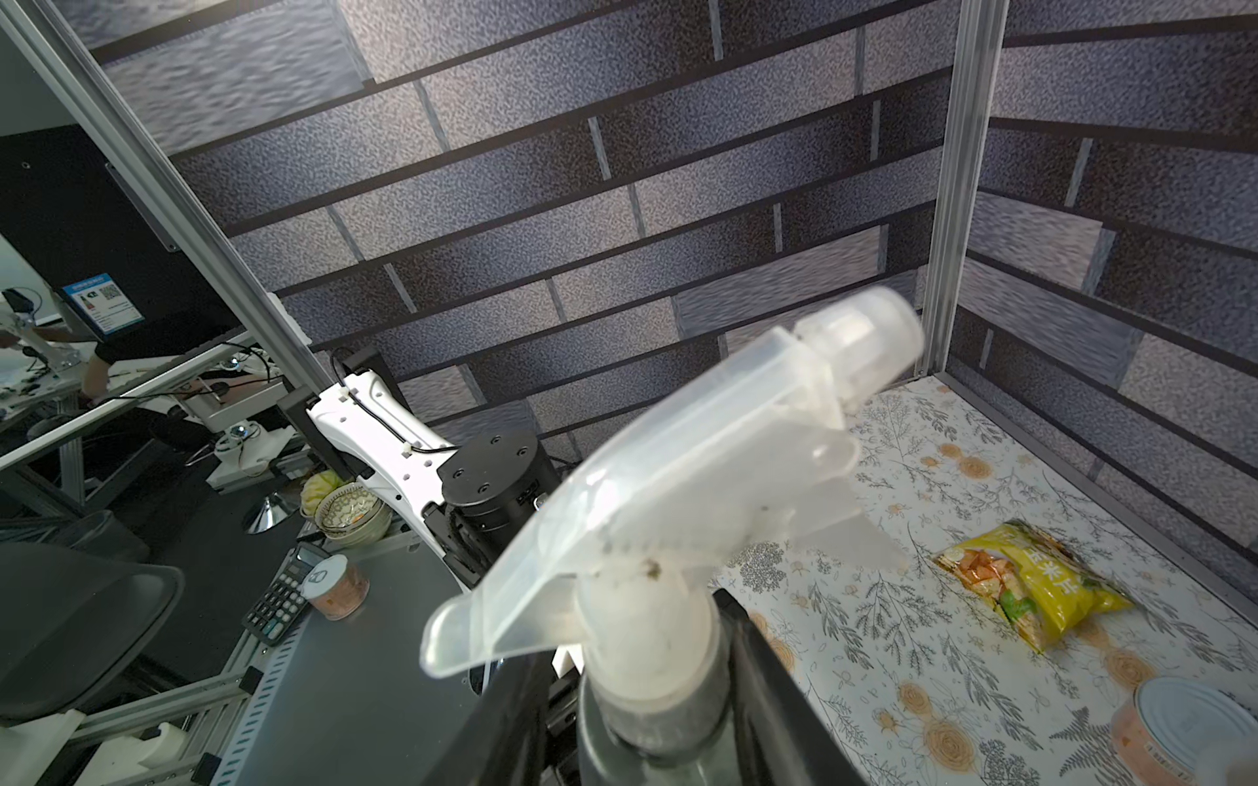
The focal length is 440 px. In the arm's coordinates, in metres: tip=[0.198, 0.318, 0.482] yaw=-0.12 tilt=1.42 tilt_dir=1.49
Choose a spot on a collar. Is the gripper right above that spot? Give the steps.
Collar: at (646, 639)
Spot straight below the gripper: (637, 647)
Error right in the picture ≈ 0.006 m
Error up in the picture ≈ -0.009 m
Picture right, in the arm's axes = (cos(yaw), sin(yaw)) = (cos(-0.12), sin(-0.12)) = (0.993, -0.120)
Picture up, in the arm's axes = (-sin(yaw), cos(yaw)) = (0.120, 0.993)
Move = error right * picture right + error up * picture up = 0.006 * (0.993, -0.120) + (-0.009) * (0.120, 0.993) = (0.005, -0.010) m
Target = tip + move = (0.198, 0.318) + (0.005, -0.010) = (0.203, 0.308) m
Distance to move = sqrt(0.005^2 + (-0.010)^2) = 0.011 m
Lined up (within 0.02 m)? 0.011 < 0.02, so yes
